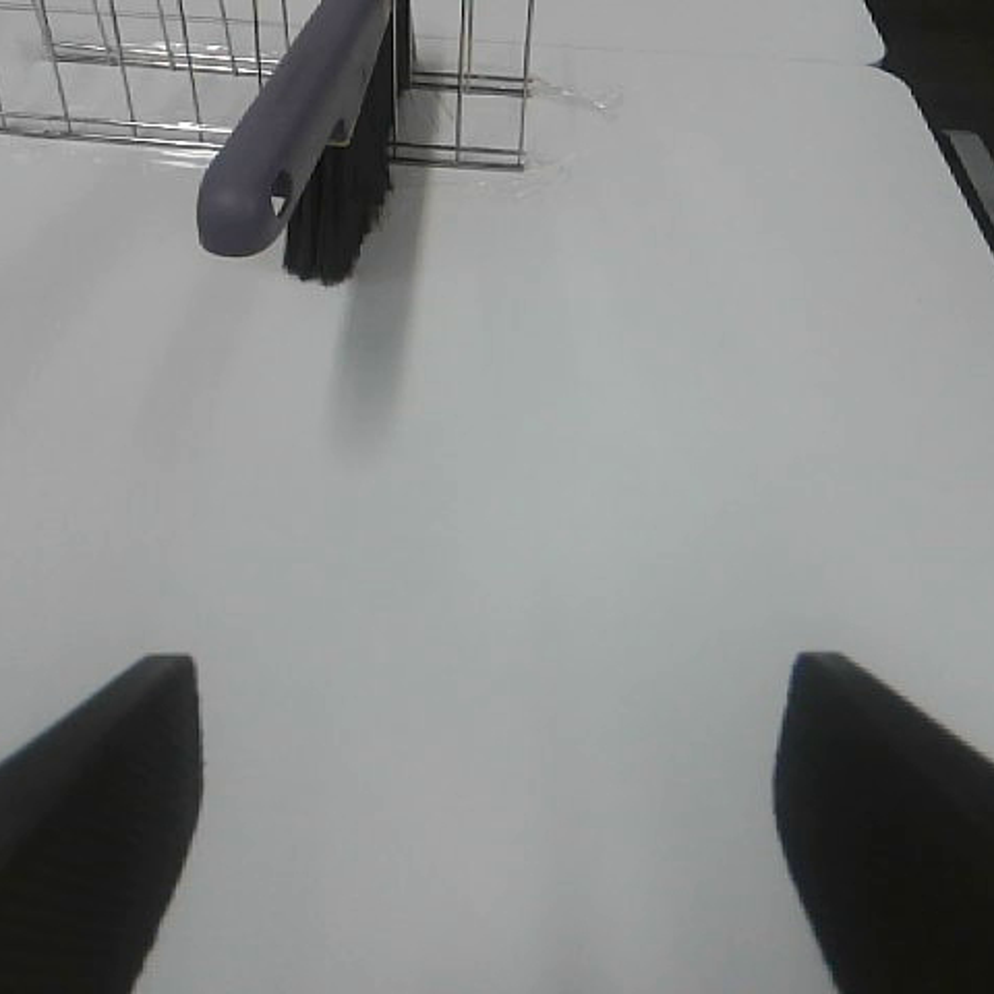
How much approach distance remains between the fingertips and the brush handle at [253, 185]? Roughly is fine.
0.26m
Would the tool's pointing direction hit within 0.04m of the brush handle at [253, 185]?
No
